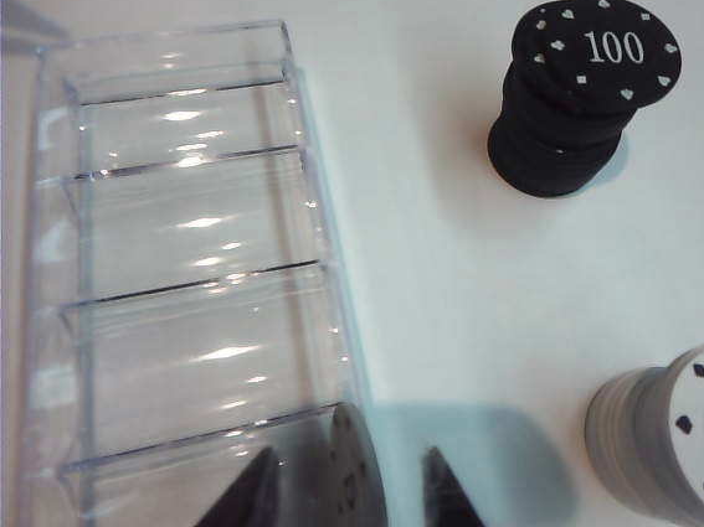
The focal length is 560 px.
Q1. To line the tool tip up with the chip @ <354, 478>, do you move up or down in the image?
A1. Down.

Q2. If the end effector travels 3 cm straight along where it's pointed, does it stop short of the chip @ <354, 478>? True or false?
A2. False.

